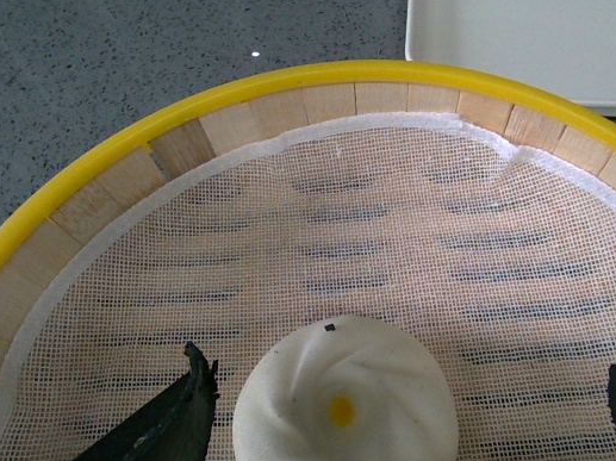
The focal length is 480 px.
Operator: How far does the TCP still need to travel forward to reach the level of the bun near 409,361?
Robot: ~1.3cm
Operator: Tell me the sideways offset of the bun near 409,361 relative to the end effector.
Robot: right by 0.2cm
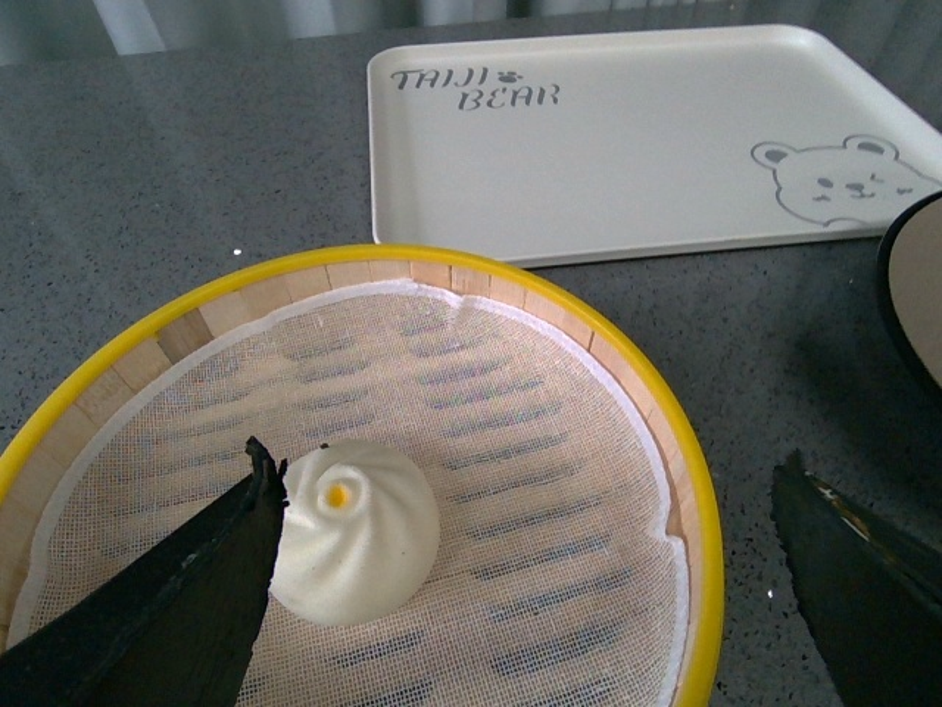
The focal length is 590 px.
Operator: How far does the TCP still need to travel forward to reach the level of the steamer basket near 702,507?
Robot: ~4.6cm
Operator: Tell me the sideways offset of the steamer basket near 702,507 relative to the end effector.
Robot: right by 5.7cm
